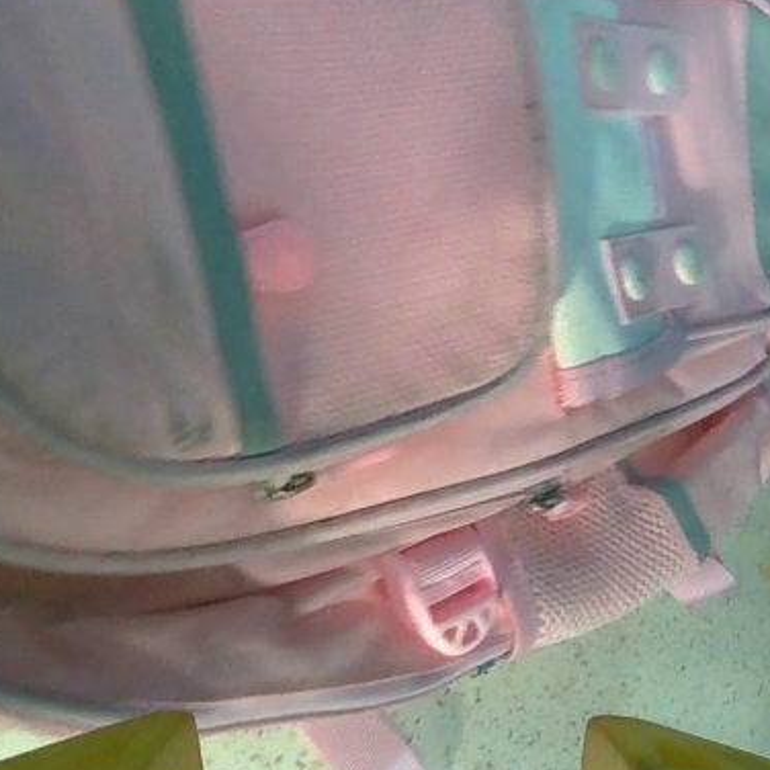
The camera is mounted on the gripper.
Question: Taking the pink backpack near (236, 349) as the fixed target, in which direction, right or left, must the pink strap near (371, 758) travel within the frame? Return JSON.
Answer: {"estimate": "left"}

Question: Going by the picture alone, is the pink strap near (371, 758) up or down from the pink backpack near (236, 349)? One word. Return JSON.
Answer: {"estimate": "down"}

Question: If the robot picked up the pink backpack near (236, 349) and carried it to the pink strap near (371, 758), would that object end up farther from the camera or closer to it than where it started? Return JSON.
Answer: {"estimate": "farther"}

